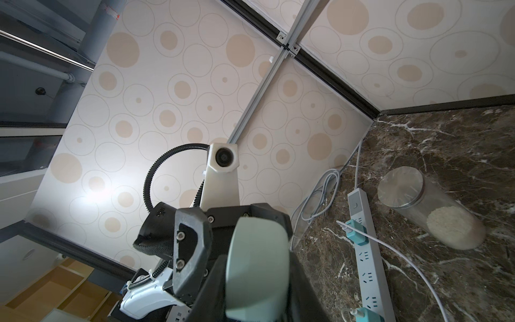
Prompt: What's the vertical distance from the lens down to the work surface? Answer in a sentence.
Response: The lens's height over the work surface is 16.3 inches.

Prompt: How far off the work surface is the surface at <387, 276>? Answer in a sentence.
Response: Measured up from the work surface, the surface at <387, 276> is at 0.0 inches.

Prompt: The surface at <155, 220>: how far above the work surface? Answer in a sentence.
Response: The surface at <155, 220> is 17.7 inches above the work surface.

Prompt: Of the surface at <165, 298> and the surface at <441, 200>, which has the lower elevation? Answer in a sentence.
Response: The one that's lower is the surface at <441, 200>.

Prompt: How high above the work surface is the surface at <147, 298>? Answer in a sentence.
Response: Relative to the work surface, the height of the surface at <147, 298> is 16.1 inches.

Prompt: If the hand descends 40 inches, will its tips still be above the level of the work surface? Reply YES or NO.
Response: NO.

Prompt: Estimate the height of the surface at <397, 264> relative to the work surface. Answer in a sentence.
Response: Relative to the work surface, the height of the surface at <397, 264> is 0.0 inches.

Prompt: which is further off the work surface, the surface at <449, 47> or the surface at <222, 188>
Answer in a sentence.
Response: Of the surface at <449, 47> and the surface at <222, 188>, the surface at <222, 188> is higher.

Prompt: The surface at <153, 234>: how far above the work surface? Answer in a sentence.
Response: Relative to the work surface, the height of the surface at <153, 234> is 17.4 inches.

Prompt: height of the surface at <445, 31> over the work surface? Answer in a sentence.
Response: Relative to the work surface, the height of the surface at <445, 31> is 6.2 inches.

